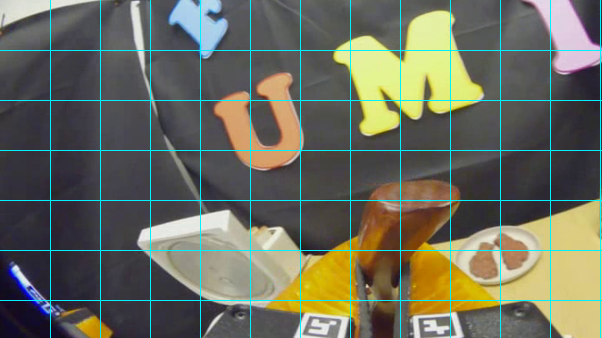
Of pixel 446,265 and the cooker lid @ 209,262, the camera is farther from the cooker lid @ 209,262.
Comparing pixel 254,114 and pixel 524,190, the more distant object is pixel 254,114.
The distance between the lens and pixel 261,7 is 31.2 inches.
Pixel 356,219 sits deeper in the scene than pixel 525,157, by 11.8 inches.
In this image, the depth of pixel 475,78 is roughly 23.3 inches.
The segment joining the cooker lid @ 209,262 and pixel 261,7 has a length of 33.2 inches.
